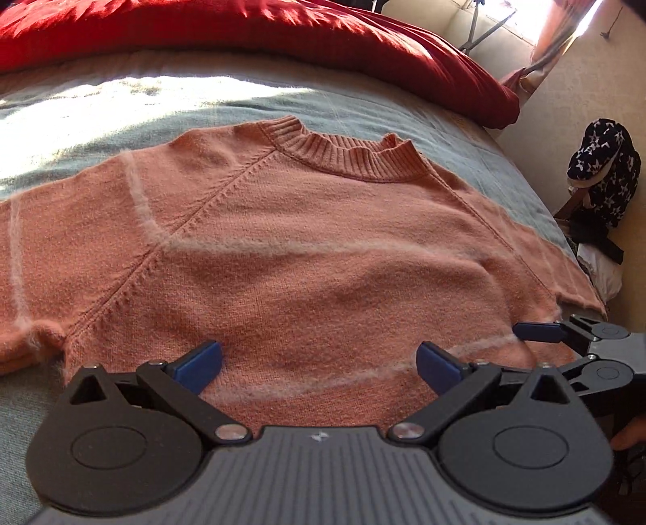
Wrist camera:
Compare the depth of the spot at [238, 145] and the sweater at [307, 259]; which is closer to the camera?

the sweater at [307, 259]

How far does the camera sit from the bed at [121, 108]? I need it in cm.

around 23.8 cm

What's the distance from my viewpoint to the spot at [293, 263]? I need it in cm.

around 19.1 cm

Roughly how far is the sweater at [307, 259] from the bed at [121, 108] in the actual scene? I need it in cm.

around 27.2 cm

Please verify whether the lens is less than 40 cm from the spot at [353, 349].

yes

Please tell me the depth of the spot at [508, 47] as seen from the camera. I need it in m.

around 1.331 m

